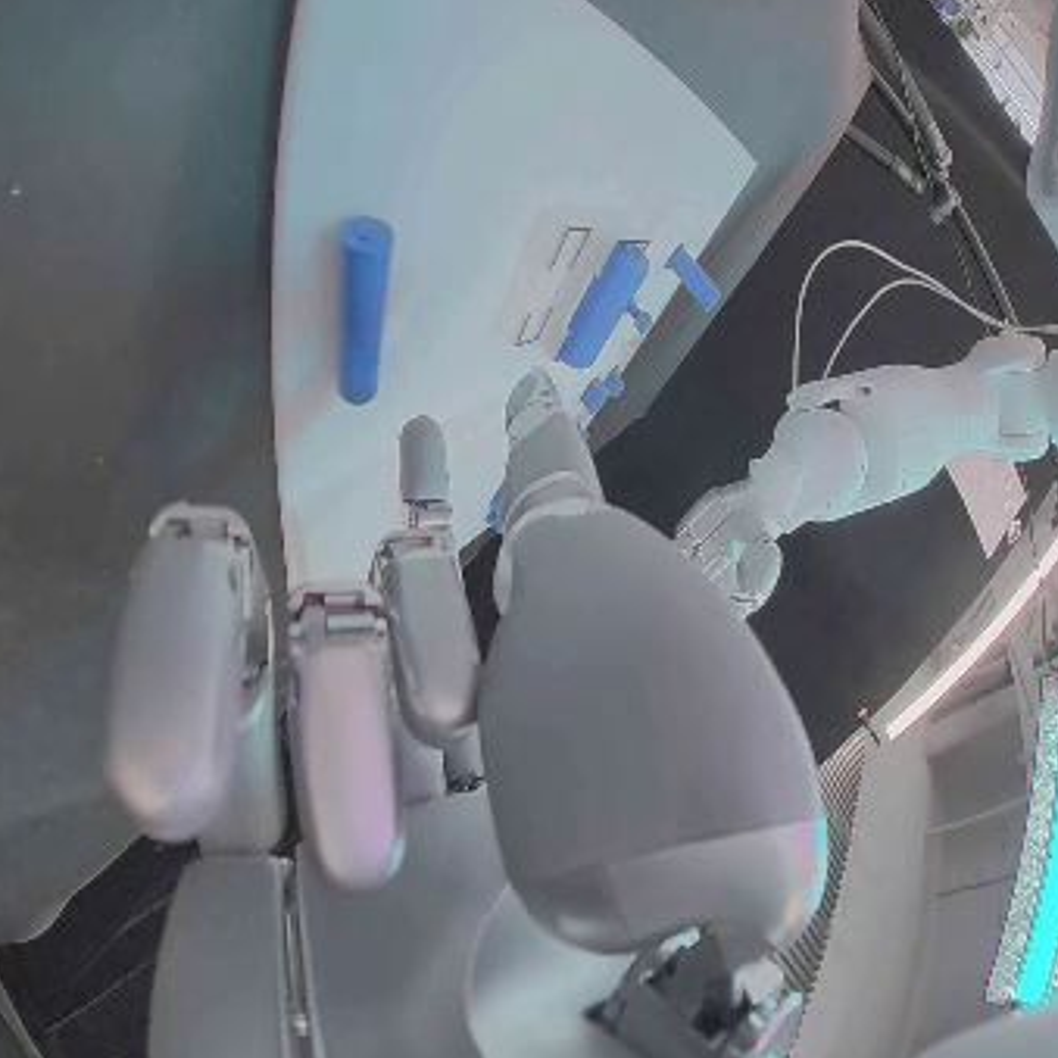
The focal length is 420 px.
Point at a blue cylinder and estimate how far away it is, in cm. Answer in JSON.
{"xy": [363, 241], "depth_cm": 9.2}
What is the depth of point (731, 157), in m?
0.222
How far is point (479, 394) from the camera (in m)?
0.227
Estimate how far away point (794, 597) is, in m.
0.954
